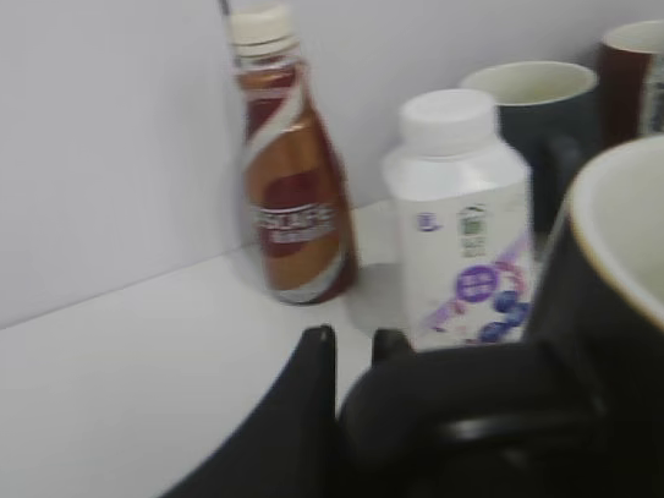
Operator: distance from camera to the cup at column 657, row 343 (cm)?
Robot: 6.8 cm
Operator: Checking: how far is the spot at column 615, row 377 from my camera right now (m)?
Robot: 0.076 m
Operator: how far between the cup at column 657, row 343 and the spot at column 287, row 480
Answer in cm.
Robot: 4.4 cm
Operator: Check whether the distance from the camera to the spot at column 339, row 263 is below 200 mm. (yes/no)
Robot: no
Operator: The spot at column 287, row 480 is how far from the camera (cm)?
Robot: 7.1 cm
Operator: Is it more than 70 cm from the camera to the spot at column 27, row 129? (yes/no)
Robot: no
